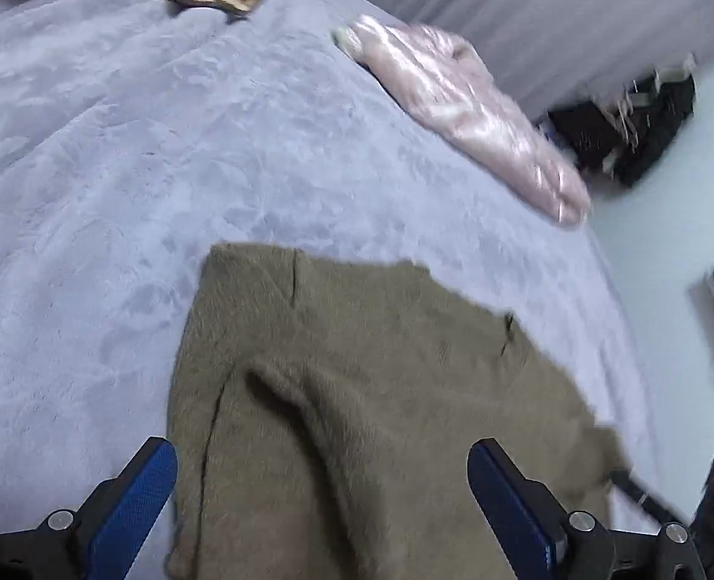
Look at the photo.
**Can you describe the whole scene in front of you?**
Your two gripper fingers are over an olive-brown garment spread on a pale lilac, plush-looking bed cover. A shiny pink bundled item lies near the far edge of the bed. Some dark items are beyond it, next to a pale wall.

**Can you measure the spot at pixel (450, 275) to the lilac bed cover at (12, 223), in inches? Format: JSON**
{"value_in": 13.1}

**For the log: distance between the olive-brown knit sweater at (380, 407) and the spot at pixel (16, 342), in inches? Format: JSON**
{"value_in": 7.7}

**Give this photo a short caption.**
Garment lying on a bed

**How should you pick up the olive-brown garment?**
Pinch a raised fold of the fabric gently and lift it slowly so it doesn't snag or stretch.

